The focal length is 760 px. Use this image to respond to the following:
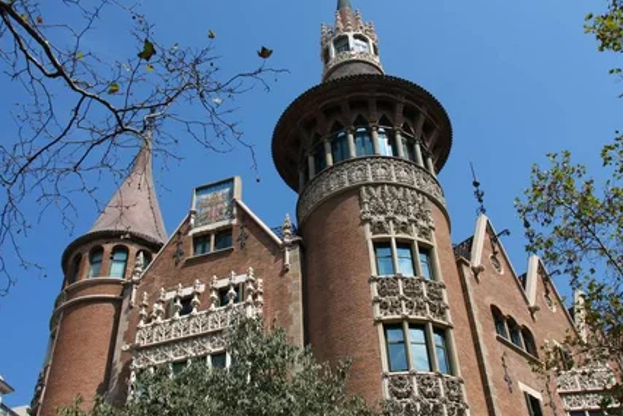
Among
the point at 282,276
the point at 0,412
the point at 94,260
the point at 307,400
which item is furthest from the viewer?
the point at 0,412

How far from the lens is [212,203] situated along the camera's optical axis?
29.1 meters

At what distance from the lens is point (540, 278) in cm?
3046

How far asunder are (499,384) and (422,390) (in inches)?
129

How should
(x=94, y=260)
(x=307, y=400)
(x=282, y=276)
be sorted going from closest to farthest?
(x=307, y=400), (x=282, y=276), (x=94, y=260)

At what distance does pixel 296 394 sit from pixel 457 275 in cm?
1049

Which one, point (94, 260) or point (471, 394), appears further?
point (94, 260)

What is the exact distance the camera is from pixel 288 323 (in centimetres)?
2339

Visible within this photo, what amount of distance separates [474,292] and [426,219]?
280 cm

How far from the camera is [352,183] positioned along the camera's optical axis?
25.2 m

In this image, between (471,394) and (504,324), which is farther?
(504,324)

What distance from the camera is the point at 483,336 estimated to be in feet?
75.8

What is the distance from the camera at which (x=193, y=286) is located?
2586cm

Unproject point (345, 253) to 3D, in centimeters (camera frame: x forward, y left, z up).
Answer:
(2373, -105, -141)

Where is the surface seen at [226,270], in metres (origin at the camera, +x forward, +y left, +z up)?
(26.03, 2.90, -2.14)

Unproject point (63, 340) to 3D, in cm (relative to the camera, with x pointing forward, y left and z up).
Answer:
(2723, 882, -471)

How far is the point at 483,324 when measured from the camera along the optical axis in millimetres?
23615

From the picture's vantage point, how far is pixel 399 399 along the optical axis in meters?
19.9

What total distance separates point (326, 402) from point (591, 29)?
9.27 metres

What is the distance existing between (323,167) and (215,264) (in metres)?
5.15

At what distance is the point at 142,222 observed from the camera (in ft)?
102

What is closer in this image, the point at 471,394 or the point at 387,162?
the point at 471,394

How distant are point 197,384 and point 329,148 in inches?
498
